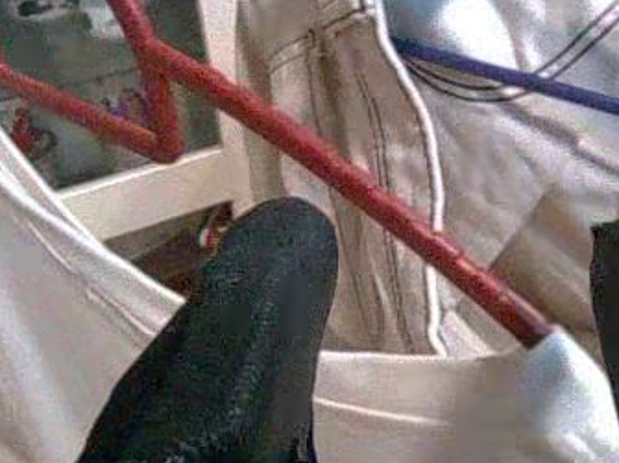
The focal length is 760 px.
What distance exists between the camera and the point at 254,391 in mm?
66

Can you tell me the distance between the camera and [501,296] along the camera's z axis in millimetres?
132

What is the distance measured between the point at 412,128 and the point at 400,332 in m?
0.06

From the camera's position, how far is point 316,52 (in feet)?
0.75

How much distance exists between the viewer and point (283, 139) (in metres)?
0.17

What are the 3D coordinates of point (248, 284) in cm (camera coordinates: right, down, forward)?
(-0.6, 0.5, 7.8)

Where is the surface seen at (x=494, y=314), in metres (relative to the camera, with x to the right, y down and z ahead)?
(0.033, 0.015, 0.134)

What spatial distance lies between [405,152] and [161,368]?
0.15m

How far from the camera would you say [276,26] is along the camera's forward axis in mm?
242

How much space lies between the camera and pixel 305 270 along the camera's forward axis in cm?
8.6

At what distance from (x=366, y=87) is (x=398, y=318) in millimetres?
69

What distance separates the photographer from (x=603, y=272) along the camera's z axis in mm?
93

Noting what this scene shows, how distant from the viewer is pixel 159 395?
0.07 meters

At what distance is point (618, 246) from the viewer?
0.282 feet

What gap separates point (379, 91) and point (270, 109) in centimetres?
5.3

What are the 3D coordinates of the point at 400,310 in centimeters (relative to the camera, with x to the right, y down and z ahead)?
(2.3, 2.0, 18.8)

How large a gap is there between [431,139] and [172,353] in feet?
0.48
